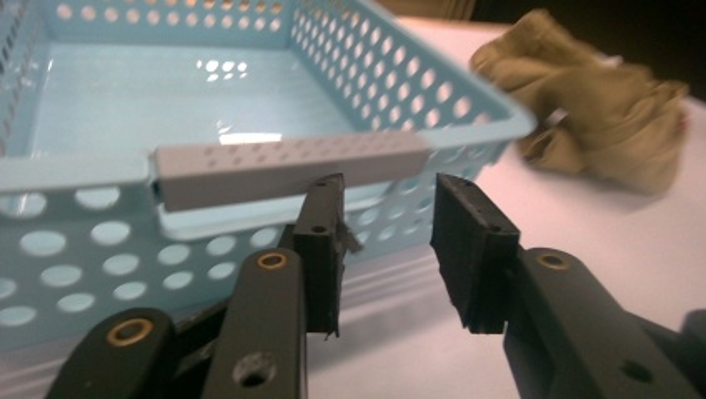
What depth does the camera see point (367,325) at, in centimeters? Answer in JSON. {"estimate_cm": 16.7}
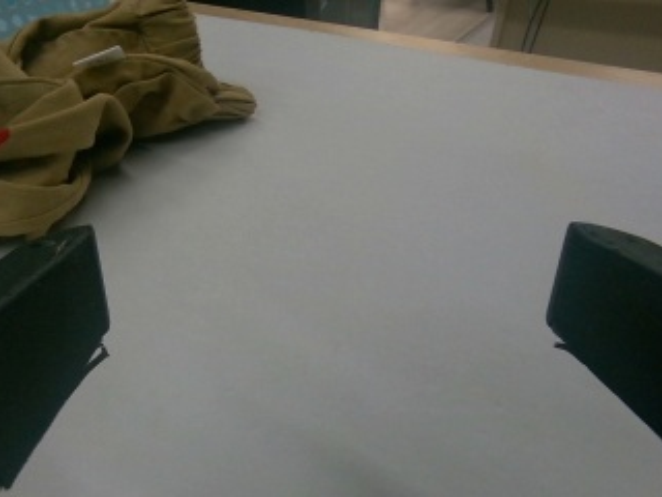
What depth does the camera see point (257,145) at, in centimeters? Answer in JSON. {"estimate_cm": 30.3}
